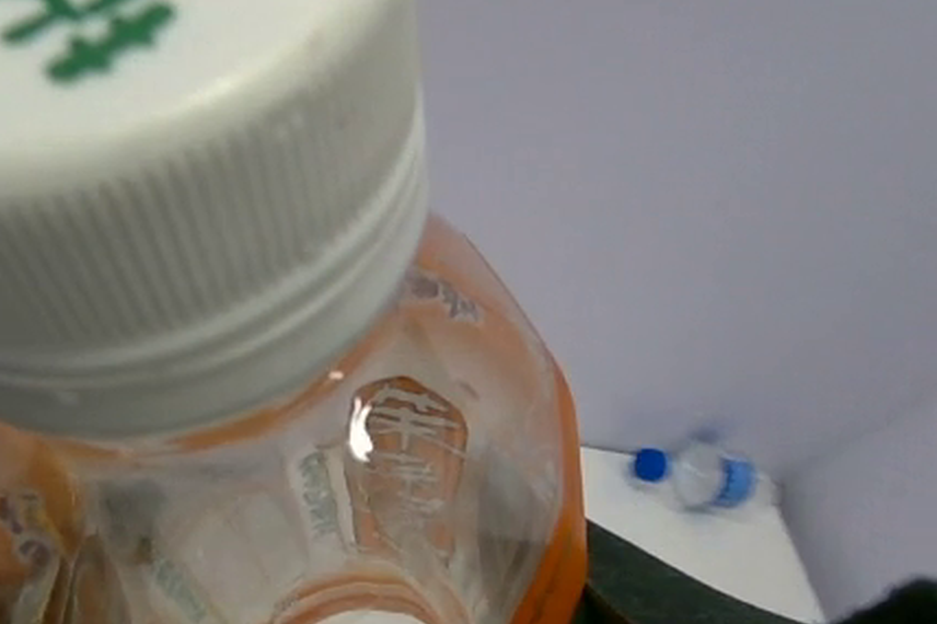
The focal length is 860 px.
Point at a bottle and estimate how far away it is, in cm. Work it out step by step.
Position in the image: (706, 476)
Edges: (702, 438), (702, 511)
Size in the image = 511 − 438 = 73 px
Actual size ≈ 6.7 cm
Distance from the camera = focal length × actual size ÷ size in the image = 860 × 6.7 ÷ 73 = 78.9 cm
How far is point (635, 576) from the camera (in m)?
0.086
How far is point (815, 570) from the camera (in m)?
0.868
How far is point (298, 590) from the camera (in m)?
0.077
